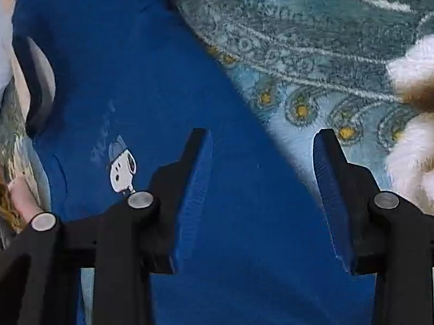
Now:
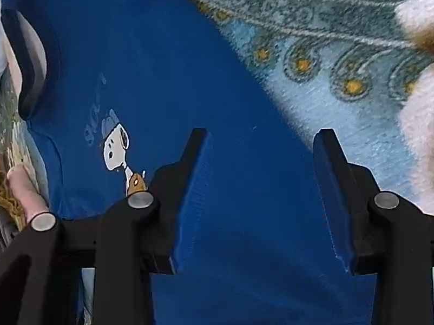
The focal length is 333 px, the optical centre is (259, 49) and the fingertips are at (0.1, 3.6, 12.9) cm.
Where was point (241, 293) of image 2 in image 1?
[240, 309]
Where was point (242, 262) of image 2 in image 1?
[242, 281]
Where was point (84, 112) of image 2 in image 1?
[91, 135]
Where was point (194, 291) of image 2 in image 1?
[192, 304]
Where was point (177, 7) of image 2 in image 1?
[186, 48]
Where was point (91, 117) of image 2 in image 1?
[99, 140]
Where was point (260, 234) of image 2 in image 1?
[260, 257]
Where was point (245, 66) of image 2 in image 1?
[249, 107]
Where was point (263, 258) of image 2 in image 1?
[262, 278]
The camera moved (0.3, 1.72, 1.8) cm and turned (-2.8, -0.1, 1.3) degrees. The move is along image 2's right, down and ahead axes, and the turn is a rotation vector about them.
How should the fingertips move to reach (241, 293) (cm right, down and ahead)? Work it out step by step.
Match in image 1: (240, 309)
Lens distortion: too large to triangulate
Depth ~ 18.6 cm
Right of the camera ~ -1.3 cm
Down from the camera ~ 17.0 cm
From the fingertips = (right, down, depth) - fingertips = (-1.3, 17.0, 18.6) - (0.1, 3.6, 12.9) = (-1.4, 13.4, 5.7) cm
Would closing now pinch that exact spot? no
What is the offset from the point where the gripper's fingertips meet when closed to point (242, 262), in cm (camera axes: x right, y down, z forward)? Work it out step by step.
Match in image 1: (242, 281)
Lens distortion: too large to triangulate
Depth ~ 18.5 cm
Right of the camera ~ -1.1 cm
Down from the camera ~ 13.8 cm
From the fingertips = (right, down, depth) - fingertips = (-1.1, 13.8, 18.5) - (0.1, 3.6, 12.9) = (-1.2, 10.2, 5.6) cm
Would closing now pinch that exact spot? no
